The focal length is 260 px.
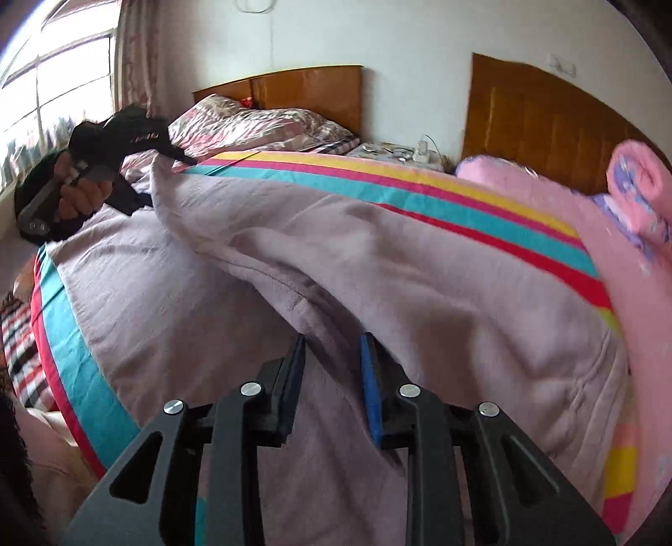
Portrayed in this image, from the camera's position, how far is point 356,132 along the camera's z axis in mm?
1428

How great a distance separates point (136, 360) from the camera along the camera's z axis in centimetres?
14.3

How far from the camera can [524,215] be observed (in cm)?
33.4

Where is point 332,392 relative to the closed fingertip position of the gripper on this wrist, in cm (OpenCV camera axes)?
(-0.5, 3.4, 1.8)

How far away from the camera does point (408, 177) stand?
0.41 m

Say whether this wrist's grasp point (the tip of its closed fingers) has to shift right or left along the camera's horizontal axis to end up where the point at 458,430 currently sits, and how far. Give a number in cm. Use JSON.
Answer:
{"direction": "right", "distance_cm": 3.4}

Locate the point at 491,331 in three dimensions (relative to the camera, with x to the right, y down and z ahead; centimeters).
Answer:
(10.5, 3.7, 15.4)

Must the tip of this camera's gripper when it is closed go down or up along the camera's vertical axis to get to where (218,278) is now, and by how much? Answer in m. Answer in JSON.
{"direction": "up", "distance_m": 0.036}

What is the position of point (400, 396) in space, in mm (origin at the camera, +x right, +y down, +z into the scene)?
(19, 37, 72)

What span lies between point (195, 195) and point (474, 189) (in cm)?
43.8

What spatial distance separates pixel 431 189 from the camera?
37.5 centimetres

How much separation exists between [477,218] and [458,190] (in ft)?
0.30

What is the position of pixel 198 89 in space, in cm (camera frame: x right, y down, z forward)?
(-123.7, -166.3, 156.6)

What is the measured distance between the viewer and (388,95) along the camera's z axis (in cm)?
123.2

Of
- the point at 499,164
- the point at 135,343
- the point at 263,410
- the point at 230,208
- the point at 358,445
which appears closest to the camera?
the point at 263,410

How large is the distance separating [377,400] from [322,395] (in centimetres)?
8.3

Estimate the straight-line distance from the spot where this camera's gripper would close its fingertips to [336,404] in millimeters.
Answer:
41

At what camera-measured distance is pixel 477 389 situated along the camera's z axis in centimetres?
12.8

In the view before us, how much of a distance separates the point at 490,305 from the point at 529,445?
0.489ft

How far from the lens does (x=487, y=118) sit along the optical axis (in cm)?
98.6

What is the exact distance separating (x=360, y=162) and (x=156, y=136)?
36.5cm

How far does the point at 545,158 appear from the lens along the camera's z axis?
91.7 centimetres

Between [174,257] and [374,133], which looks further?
[374,133]

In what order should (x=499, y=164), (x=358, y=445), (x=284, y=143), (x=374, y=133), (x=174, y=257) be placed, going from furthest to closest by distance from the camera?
(x=374, y=133) → (x=284, y=143) → (x=499, y=164) → (x=174, y=257) → (x=358, y=445)

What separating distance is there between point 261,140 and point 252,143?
0.172 ft

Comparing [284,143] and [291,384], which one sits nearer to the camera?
[291,384]

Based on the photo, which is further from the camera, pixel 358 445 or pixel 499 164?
pixel 499 164
